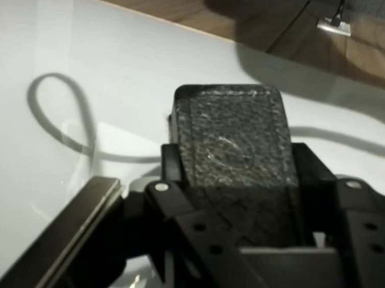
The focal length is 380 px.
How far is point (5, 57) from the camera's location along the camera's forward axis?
0.422m

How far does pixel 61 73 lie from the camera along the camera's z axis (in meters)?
0.421

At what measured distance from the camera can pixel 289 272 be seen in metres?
0.092

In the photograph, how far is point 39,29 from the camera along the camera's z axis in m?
0.525

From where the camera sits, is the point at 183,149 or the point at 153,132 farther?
the point at 153,132

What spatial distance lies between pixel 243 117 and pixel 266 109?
1.2 centimetres

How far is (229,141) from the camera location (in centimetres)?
15.8

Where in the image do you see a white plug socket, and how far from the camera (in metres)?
(343, 30), 0.966 metres

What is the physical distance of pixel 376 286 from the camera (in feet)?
0.257

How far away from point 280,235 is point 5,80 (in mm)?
341

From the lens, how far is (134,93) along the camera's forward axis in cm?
42.0

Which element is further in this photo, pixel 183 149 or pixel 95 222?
pixel 183 149

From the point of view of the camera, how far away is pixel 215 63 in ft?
1.835

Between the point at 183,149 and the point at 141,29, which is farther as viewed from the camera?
the point at 141,29

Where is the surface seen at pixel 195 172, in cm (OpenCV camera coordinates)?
(0.1, 1.1, 15.0)

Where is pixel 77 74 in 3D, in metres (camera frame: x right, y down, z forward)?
(-0.133, -0.081, 0.428)

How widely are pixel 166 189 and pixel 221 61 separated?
47.8cm

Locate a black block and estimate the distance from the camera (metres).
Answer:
[232, 126], 0.162 metres

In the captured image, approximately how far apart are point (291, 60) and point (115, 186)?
0.591m
